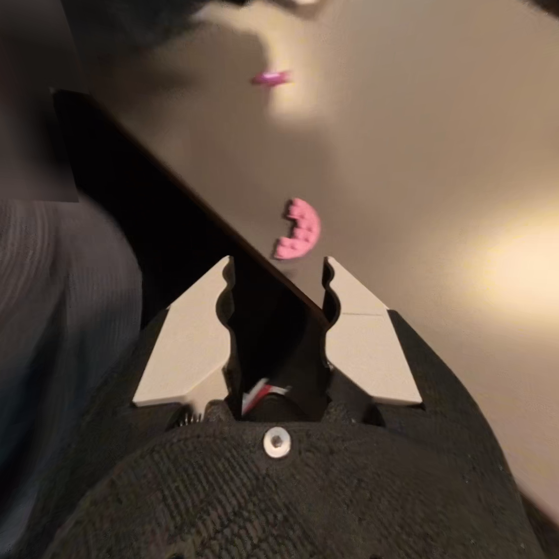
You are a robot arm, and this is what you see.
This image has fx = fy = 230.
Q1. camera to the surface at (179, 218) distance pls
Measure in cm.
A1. Around 20.4 centimetres.

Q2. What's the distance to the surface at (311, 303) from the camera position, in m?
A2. Roughly 0.165 metres.

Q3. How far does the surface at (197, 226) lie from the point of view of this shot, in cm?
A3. The surface at (197, 226) sits about 19.8 centimetres away.

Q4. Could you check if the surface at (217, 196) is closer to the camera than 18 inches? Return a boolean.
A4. True

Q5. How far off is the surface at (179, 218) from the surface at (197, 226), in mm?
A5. My estimate is 21 millimetres.

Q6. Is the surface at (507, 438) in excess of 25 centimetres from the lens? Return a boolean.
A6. False

